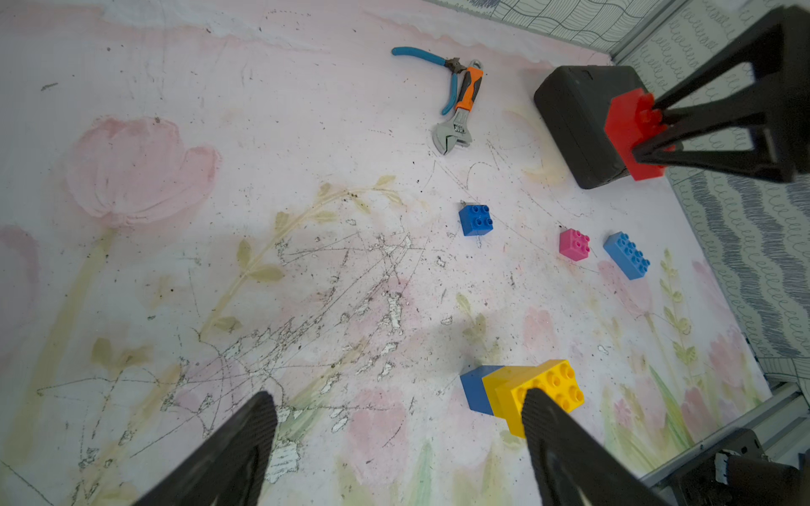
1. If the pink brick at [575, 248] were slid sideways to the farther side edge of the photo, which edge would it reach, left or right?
Left.
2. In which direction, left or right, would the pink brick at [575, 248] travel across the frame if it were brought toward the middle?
Left.
